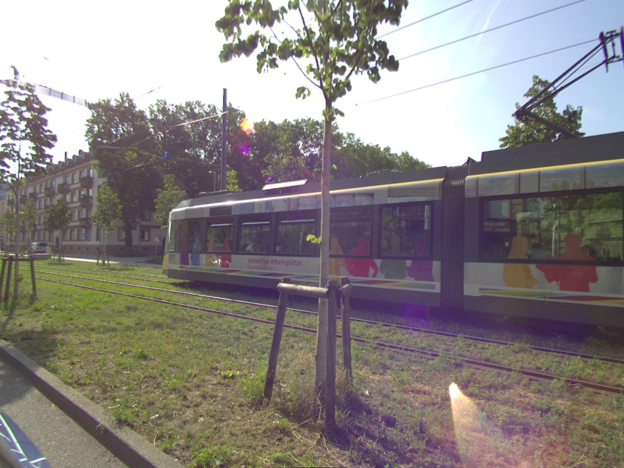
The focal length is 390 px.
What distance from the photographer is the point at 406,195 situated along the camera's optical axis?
8.84 m

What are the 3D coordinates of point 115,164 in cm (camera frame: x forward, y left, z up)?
(5159, 2601, 895)

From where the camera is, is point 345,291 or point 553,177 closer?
point 553,177

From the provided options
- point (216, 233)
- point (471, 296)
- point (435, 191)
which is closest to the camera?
point (471, 296)

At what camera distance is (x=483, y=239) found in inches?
301

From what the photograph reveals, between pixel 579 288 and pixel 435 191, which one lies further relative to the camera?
pixel 435 191

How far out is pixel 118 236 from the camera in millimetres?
58877

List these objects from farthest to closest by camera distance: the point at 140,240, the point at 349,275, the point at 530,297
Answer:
the point at 140,240
the point at 349,275
the point at 530,297

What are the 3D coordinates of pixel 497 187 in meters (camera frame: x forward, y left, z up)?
(7.53, -3.60, 0.88)

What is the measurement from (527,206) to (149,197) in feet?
174

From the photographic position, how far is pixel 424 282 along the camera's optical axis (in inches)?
330

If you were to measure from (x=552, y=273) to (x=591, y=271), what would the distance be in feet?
1.87

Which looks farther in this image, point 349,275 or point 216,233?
point 216,233

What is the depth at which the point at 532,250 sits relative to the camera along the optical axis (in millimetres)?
7041

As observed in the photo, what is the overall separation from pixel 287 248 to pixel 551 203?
28.3ft

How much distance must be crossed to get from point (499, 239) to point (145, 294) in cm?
1061

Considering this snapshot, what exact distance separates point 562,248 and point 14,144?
12.3 m

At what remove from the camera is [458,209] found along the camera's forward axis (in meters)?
10.3

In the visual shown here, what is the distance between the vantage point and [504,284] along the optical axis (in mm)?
7339

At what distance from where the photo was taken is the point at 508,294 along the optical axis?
7.32 m

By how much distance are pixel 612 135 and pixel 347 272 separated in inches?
230

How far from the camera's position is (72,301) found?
10.9 metres

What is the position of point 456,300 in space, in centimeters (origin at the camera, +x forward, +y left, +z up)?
(789, -293, -132)
